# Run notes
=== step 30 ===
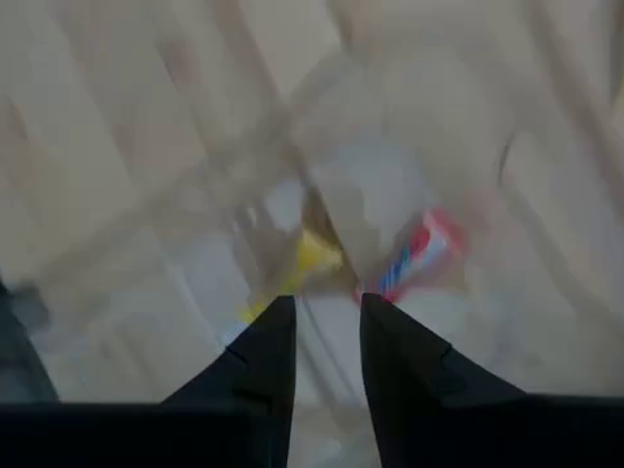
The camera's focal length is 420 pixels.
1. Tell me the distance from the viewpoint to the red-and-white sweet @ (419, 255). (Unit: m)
0.217m.
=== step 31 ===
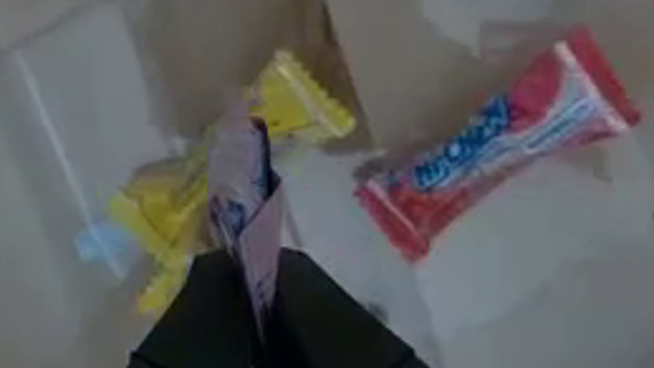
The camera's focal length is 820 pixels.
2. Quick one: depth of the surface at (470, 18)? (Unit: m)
0.203m.
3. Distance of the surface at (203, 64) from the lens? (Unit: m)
0.205m.
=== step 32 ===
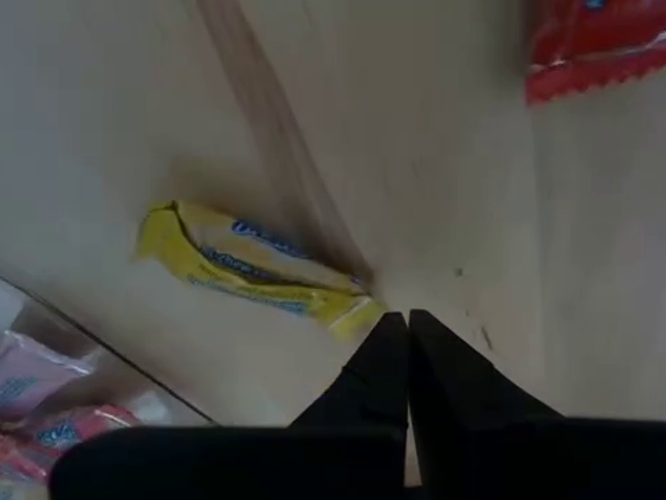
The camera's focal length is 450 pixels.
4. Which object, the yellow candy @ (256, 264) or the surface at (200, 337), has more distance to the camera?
The surface at (200, 337).
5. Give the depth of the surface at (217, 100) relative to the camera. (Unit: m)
0.089m.
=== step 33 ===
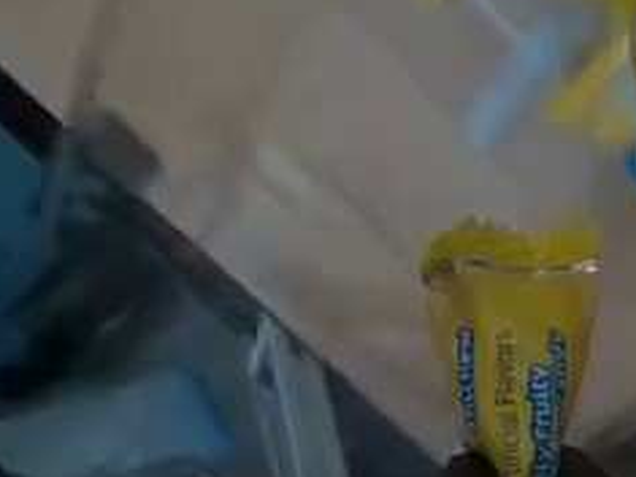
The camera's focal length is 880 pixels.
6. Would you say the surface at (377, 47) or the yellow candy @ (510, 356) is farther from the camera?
The surface at (377, 47).
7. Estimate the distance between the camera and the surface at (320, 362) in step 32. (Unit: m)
0.145m.
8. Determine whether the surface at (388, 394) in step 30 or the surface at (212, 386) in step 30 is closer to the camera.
The surface at (212, 386) in step 30.
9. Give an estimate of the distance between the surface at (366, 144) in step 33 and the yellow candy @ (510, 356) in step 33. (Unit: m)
0.164m.
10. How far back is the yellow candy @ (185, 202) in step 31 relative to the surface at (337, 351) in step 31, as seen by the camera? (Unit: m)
0.127m.
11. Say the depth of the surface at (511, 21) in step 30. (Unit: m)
0.220m.
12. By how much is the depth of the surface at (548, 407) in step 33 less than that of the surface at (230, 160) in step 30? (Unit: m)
0.138m.
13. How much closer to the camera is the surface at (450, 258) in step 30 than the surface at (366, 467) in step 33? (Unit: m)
0.067m.
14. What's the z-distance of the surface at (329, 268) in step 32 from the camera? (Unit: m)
0.112m.
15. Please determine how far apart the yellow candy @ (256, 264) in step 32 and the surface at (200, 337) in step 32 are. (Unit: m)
0.049m.
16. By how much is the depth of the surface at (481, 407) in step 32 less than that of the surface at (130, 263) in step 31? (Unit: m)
0.157m.
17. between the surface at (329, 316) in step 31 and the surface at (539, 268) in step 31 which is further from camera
The surface at (539, 268) in step 31.
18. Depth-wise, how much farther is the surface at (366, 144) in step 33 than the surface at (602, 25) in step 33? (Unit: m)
0.059m.
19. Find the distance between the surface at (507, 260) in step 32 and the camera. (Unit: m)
0.111m.
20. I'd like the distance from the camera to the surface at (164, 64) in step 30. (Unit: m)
0.230m.
